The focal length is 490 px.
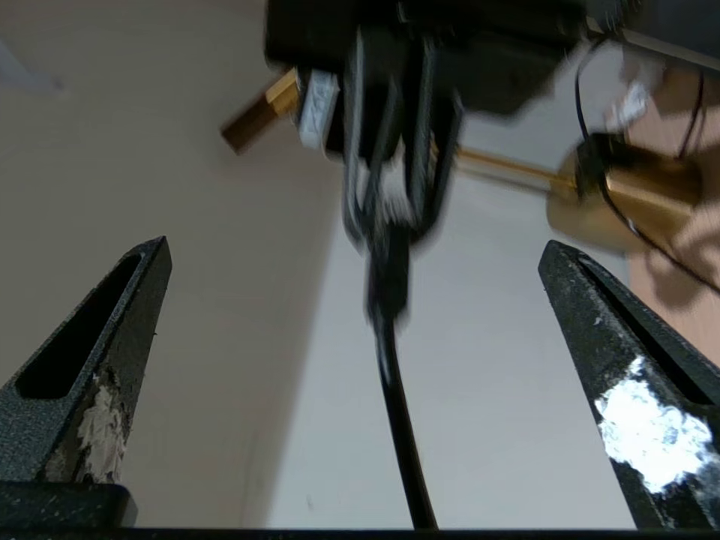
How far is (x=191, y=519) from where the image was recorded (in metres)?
0.373

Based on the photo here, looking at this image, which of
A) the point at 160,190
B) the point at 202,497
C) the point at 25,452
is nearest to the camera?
the point at 25,452

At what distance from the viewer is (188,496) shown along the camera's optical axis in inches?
14.98

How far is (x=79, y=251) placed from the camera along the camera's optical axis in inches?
17.40

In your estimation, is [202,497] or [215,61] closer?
[202,497]

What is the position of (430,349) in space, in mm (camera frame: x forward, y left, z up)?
(500, -69, -81)

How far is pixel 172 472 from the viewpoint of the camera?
0.385m

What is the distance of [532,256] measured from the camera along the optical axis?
0.590m

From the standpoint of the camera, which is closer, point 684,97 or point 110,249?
point 110,249

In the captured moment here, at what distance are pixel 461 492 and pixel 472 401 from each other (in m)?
0.085

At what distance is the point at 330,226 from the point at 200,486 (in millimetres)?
291

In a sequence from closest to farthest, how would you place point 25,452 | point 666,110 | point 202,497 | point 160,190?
1. point 25,452
2. point 202,497
3. point 160,190
4. point 666,110

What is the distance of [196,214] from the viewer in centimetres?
50.2

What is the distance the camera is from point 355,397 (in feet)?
1.489

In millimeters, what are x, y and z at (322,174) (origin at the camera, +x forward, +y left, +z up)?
(572, 47, 112)

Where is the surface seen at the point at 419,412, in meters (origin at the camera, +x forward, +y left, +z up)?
(0.464, -0.055, -0.135)

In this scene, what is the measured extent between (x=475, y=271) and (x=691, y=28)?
0.286 m

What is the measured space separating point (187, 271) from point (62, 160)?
7.35 inches

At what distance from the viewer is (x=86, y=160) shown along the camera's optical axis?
1.620ft

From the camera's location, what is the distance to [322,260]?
0.517 m

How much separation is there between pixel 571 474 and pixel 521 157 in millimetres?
397

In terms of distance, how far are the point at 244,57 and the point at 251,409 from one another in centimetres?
46.1

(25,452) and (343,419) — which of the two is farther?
(343,419)
